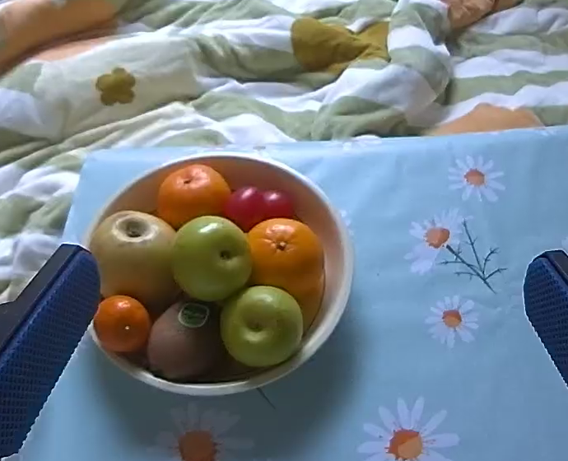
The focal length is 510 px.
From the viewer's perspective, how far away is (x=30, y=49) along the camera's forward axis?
0.79 metres

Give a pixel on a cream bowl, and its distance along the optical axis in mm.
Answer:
(302,179), 394 mm

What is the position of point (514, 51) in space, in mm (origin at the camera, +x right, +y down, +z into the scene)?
(429, -316, 828)

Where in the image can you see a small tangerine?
(123, 323)

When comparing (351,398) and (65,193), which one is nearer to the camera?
(351,398)

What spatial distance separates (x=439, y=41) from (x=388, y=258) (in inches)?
23.42

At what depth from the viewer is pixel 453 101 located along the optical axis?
0.76 m

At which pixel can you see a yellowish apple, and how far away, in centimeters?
(135, 253), 32.4 centimeters

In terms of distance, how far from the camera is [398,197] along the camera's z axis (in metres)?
0.43

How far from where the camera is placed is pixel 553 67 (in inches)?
30.89

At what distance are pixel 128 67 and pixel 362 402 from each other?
647 millimetres

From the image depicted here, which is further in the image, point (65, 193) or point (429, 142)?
point (65, 193)

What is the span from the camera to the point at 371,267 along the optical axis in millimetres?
390

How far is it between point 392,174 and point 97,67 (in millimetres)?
553

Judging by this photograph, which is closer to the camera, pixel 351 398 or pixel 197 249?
pixel 197 249

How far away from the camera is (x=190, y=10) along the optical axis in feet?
2.90

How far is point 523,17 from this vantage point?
871 millimetres

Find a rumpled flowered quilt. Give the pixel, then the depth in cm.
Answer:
[195, 64], 78.0 cm

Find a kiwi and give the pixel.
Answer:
[183,336]

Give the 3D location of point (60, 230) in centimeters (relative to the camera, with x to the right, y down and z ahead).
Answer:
(-28.3, 1.2, 60.6)

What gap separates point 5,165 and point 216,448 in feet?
1.97

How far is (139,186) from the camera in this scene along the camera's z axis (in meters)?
0.40
